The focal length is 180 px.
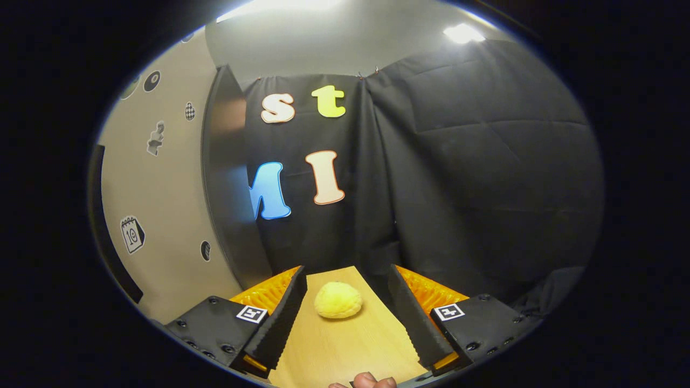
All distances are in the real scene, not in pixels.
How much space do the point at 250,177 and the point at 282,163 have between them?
0.18 m

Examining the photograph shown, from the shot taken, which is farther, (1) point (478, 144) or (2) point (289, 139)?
(2) point (289, 139)

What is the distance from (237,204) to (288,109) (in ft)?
2.29

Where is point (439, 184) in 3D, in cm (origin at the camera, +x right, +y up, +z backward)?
(42.4, 7.4, -69.8)

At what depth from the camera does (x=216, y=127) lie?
0.942 ft

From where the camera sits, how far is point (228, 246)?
0.31m

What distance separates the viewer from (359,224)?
96.5cm

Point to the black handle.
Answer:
(110,254)

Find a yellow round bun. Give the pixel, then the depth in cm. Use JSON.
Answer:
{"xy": [337, 301], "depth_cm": 46.1}

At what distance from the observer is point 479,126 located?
471 millimetres

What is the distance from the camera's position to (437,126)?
24.78 inches

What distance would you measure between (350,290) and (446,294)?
1.727 feet

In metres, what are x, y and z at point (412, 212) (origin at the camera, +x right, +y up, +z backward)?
(0.332, -0.077, -0.814)

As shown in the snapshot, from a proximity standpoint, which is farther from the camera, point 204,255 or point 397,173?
point 397,173

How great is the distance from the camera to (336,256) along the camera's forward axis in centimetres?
93.5

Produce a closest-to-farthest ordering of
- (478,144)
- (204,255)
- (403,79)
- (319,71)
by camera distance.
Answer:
(204,255)
(478,144)
(403,79)
(319,71)

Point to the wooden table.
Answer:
[345,345]

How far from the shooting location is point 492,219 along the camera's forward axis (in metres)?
0.51

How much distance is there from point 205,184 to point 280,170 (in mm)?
539

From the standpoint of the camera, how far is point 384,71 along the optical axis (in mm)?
782
